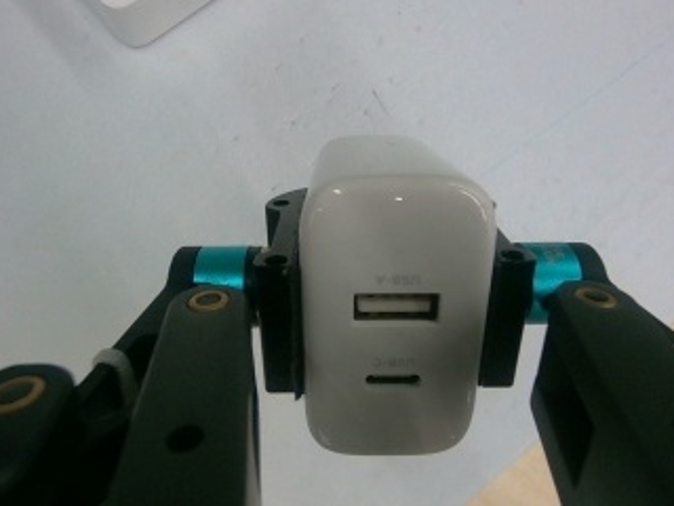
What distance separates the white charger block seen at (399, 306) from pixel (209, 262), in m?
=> Looks like 0.039 m.
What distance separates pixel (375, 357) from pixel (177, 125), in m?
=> Looks like 0.165 m.
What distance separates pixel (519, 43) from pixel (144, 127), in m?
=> Looks like 0.195 m.
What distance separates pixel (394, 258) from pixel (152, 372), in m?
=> Looks like 0.042 m.
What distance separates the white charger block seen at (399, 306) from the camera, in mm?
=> Looks like 84 mm.
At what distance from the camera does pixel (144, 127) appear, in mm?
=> About 207 mm.
